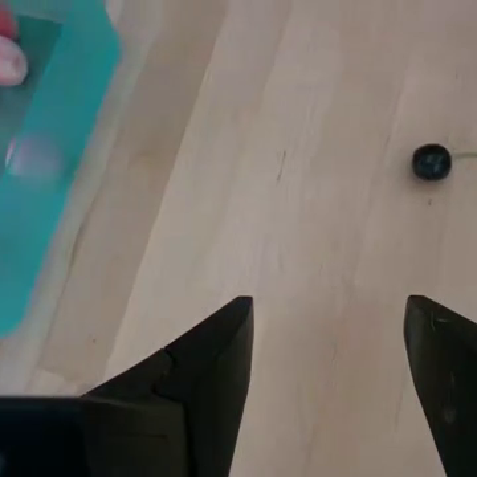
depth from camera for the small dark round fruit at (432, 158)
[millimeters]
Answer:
275 millimeters
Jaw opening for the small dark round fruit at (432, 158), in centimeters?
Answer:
2.4 centimeters
